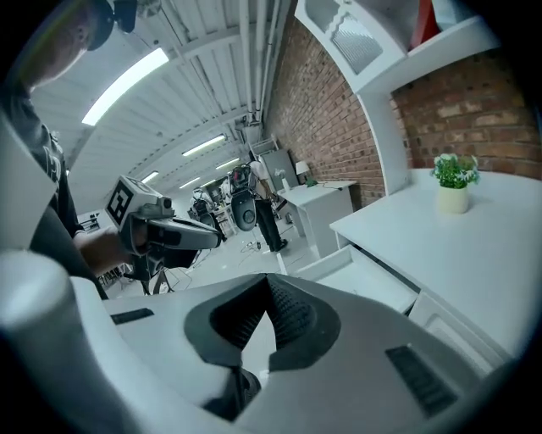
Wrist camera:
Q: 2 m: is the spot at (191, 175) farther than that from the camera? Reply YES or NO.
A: YES
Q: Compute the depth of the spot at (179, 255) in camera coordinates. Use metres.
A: 0.195
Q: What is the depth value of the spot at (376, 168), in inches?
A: 30.6
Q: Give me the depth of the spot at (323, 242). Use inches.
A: 45.3
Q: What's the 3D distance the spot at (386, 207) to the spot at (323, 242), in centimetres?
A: 78.5
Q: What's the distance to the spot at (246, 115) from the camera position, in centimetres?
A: 260.6
